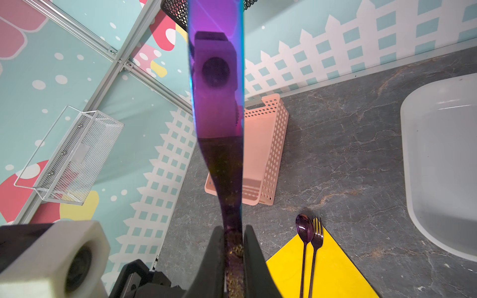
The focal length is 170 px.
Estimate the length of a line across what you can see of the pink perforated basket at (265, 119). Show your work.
Actual size ≈ 28.8 cm
Edge pixels: (264, 204), (266, 96)
Size in pixels = √((266 - 264)² + (204 - 96)²) = 108 px
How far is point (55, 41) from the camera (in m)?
0.556
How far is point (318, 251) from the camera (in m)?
0.339
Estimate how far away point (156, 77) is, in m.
0.745
